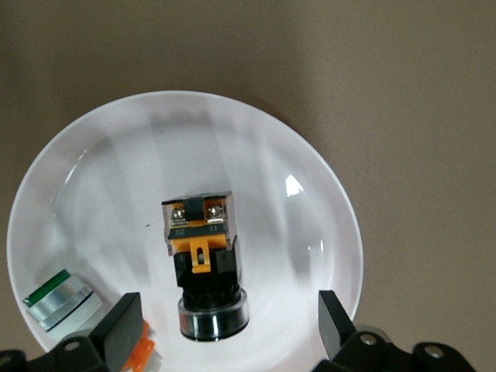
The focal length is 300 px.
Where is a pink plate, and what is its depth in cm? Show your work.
Position in the image: (255, 155)
Edge pixels: (8, 231), (359, 231)
Size in the image = 359 - 8 = 351 px
Real size: about 17.8 cm
Distance = focal length * real size / size in the image = 300 * 17.8 / 351 = 15.2 cm
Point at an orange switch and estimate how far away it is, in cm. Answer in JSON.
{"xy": [203, 260], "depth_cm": 13.5}
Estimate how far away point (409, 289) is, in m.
0.177
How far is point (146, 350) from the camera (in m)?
0.168
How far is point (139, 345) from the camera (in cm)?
16.6
